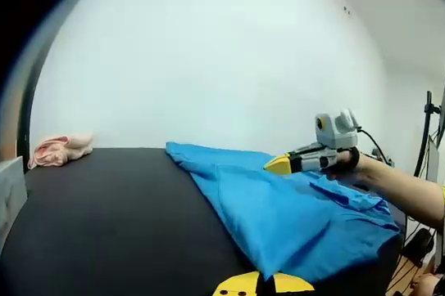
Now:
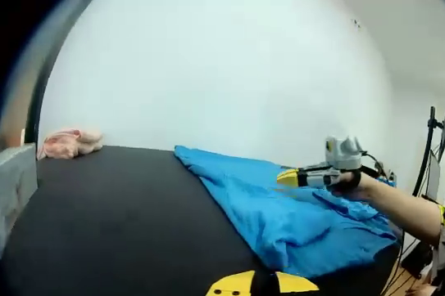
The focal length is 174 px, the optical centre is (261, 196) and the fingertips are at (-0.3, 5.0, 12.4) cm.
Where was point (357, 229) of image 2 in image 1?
[358, 220]
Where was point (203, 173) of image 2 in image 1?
[194, 169]
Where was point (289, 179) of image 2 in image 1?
[281, 165]
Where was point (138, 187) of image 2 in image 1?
[126, 190]
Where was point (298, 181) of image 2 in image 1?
[291, 166]
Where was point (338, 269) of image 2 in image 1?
[340, 268]
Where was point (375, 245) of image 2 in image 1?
[378, 238]
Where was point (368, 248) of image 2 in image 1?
[371, 242]
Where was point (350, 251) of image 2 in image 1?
[352, 247]
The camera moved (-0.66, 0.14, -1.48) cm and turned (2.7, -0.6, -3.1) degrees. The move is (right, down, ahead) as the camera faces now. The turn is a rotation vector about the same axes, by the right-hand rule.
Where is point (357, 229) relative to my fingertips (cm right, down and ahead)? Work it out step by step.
In image 1: (358, 220)
Lens distortion: too large to triangulate
Depth ≈ 28.3 cm
Right of the camera ≈ 17.8 cm
Down from the camera ≈ 6.0 cm
From the fingertips = (right, down, depth) − fingertips = (17.8, 6.0, 28.3) − (-0.3, 5.0, 12.4) = (18.1, 1.0, 15.9) cm
Between the fingers? no
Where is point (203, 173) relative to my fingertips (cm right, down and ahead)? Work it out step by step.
In image 1: (194, 169)
Lens distortion: small
With the camera's turn undone = (194, 169) rotated by (-2.7, 0.6, 3.1) degrees = (198, 174)
Parallax in x = 198 − 203 = -5 px, too small to triangulate
Depth ≈ 34.4 cm
Right of the camera ≈ -11.9 cm
Down from the camera ≈ -4.8 cm
From the fingertips = (right, down, depth) − fingertips = (-11.9, -4.8, 34.4) − (-0.3, 5.0, 12.4) = (-11.6, -9.8, 22.0) cm
Between the fingers? no
